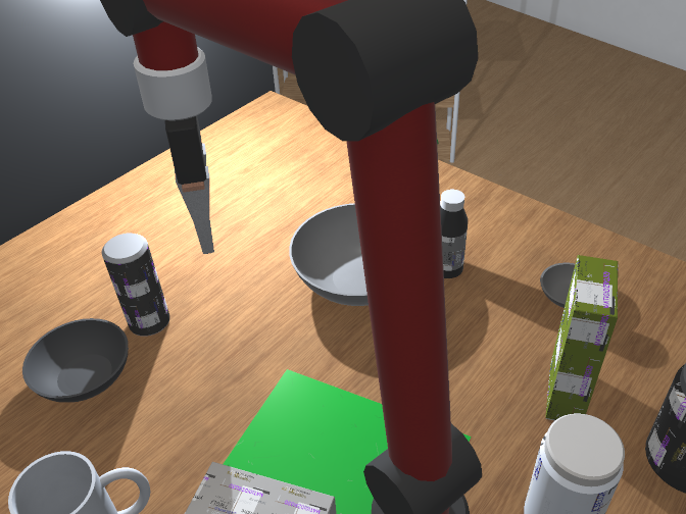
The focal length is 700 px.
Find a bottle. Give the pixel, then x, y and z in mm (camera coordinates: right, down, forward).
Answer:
[453, 232], at (142, -32, 895)

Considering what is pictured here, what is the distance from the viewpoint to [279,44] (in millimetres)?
431

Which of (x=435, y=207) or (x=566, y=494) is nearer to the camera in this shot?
(x=435, y=207)

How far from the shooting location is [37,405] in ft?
2.71

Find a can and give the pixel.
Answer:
(136, 284)

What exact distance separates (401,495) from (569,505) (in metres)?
0.15

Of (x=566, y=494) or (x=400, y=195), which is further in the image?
(x=566, y=494)

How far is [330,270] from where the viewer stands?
96.5 centimetres

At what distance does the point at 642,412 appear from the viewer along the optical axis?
2.557 feet

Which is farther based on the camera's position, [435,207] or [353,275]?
[353,275]

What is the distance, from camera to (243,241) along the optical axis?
1.03 metres

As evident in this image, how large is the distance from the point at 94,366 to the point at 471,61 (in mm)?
647

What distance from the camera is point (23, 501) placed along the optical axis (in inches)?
24.98

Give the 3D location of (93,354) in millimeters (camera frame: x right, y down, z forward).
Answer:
(-309, 121, 873)

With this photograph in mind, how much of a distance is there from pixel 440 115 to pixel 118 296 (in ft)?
6.08

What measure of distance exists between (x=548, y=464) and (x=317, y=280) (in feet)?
1.39

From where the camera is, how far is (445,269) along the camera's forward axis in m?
0.94

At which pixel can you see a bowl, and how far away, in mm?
[76, 360], 867 mm

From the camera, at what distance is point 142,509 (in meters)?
0.69

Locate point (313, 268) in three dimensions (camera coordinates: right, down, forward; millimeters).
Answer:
(-40, 16, 954)
